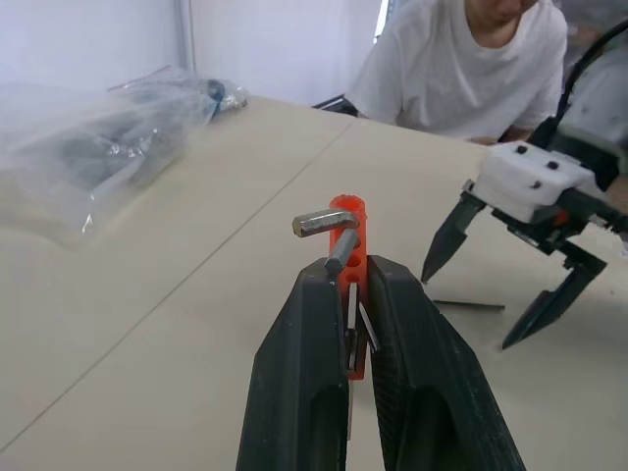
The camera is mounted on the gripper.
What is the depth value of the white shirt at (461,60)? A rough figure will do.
879 mm or so.
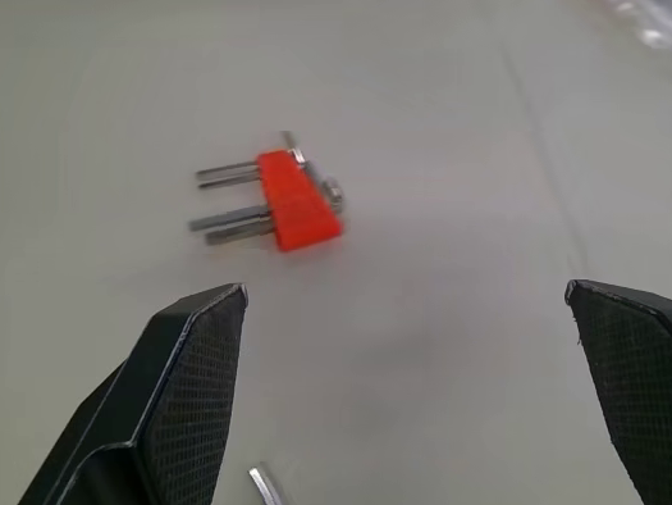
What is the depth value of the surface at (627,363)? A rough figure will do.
80 mm or so.
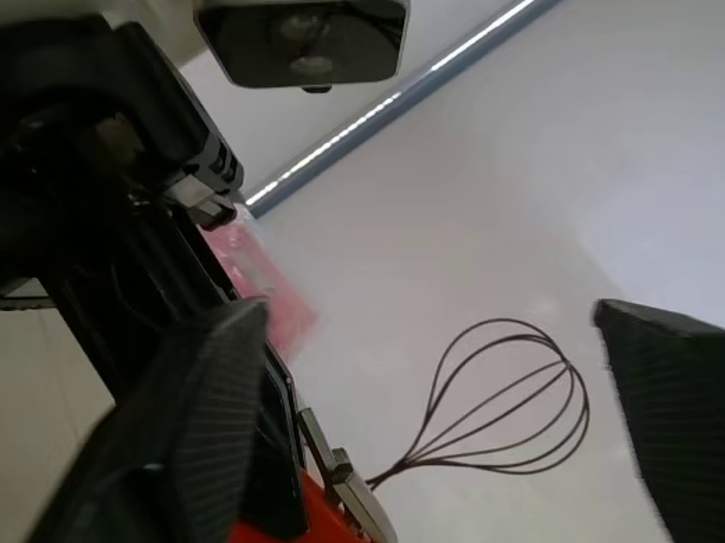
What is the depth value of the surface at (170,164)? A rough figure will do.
105 mm or so.
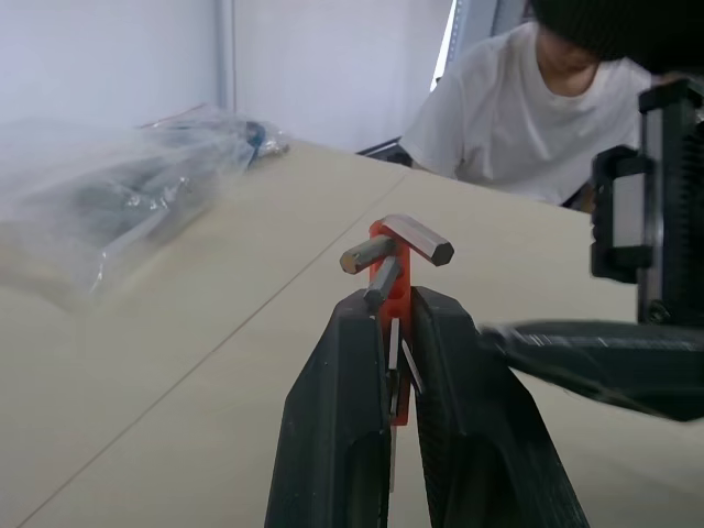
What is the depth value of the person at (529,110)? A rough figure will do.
886 mm or so.
